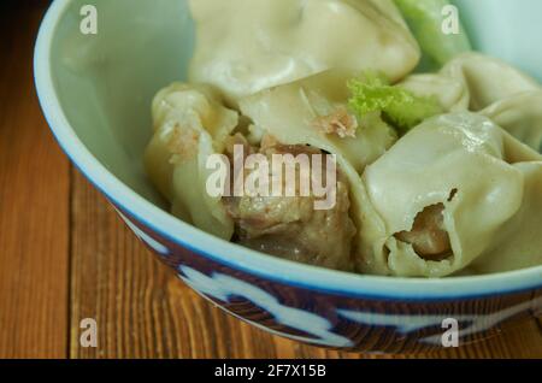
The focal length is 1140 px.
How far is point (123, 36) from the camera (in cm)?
36.8
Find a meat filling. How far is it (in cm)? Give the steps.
Position in the image: (429, 234)
Edges: (428, 206), (430, 259)
Size in the image = √((430 - 428)² + (259 - 206)²) = 53 px
Physical size ≈ 1.5 cm
Depth = focal length · physical size / size in the image = 1140 · 1.5 / 53 = 32.3 cm
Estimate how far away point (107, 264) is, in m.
0.396
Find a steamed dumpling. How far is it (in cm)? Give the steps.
Position in the image: (306, 129)
Edges: (281, 87), (382, 227)
Size in the image = √((382 - 281)² + (227 - 87)²) = 173 px
Physical size ≈ 5.1 cm
Depth = focal length · physical size / size in the image = 1140 · 5.1 / 173 = 33.6 cm
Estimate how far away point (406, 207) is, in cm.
32.0
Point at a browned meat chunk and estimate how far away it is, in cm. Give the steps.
Position in the image: (295, 221)
Edges: (225, 198), (349, 248)
Size in the image = √((349 - 225)² + (248 - 198)²) = 134 px
Physical size ≈ 3.8 cm
Depth = focal length · physical size / size in the image = 1140 · 3.8 / 134 = 32.3 cm
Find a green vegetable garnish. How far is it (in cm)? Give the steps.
Position in the image: (390, 101)
Edges: (348, 88), (440, 113)
Size in the image = √((440 - 348)² + (113 - 88)²) = 95 px
Physical size ≈ 2.9 cm
Depth = focal length · physical size / size in the image = 1140 · 2.9 / 95 = 34.8 cm
